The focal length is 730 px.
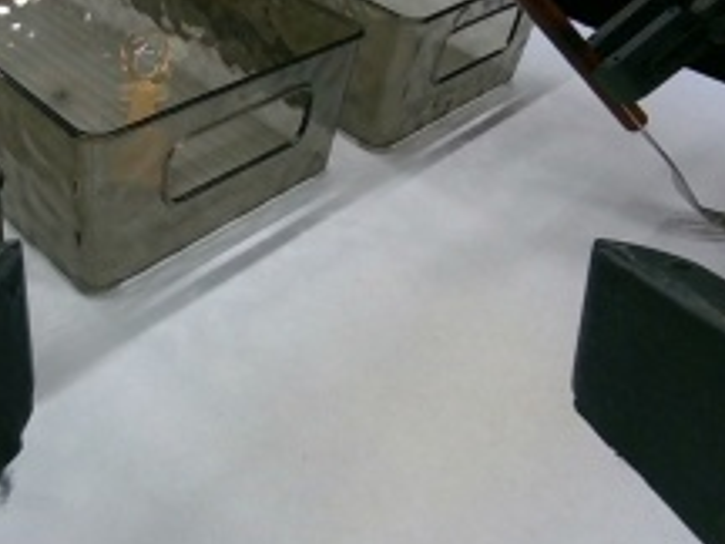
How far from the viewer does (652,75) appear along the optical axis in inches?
12.77

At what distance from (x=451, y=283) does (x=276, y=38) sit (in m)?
0.147

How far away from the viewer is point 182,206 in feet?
0.937

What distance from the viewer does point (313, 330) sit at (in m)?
0.292

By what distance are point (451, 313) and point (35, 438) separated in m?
0.172

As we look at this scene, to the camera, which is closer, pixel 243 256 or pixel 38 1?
pixel 243 256

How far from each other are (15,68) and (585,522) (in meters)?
0.347

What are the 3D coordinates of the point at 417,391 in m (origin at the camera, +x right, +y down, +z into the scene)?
(0.019, 0.044, 0.282)

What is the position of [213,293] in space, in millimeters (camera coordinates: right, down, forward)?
(-61, 9, 292)

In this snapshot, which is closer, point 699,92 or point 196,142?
point 196,142

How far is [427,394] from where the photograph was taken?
28.2 cm

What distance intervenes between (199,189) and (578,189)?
21.6cm

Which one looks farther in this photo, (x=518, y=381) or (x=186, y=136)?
(x=518, y=381)

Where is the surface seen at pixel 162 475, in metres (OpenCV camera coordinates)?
(-0.064, 0.065, 0.231)

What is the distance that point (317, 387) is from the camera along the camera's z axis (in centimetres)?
27.1

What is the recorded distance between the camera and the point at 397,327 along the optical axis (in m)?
0.304

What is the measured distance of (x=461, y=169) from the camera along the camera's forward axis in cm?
40.0

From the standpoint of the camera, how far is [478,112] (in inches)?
17.65

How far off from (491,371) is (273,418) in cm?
9.2

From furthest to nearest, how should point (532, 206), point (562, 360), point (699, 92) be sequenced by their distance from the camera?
point (699, 92), point (532, 206), point (562, 360)

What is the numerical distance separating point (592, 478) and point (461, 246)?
12.0 cm

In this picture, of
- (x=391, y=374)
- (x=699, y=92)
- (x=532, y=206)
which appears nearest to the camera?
(x=391, y=374)

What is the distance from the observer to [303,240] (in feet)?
1.079
